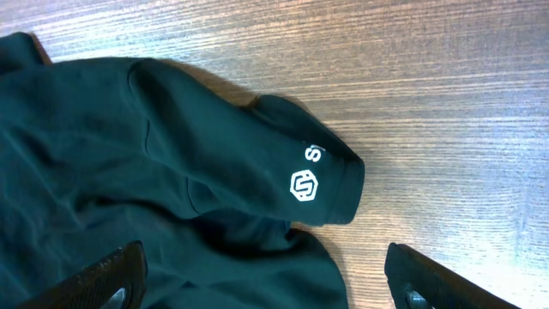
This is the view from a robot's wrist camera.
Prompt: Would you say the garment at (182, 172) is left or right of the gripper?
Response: left

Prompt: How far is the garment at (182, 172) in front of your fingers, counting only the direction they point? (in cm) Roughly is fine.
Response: 9

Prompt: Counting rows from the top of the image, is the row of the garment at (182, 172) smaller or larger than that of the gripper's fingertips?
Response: smaller

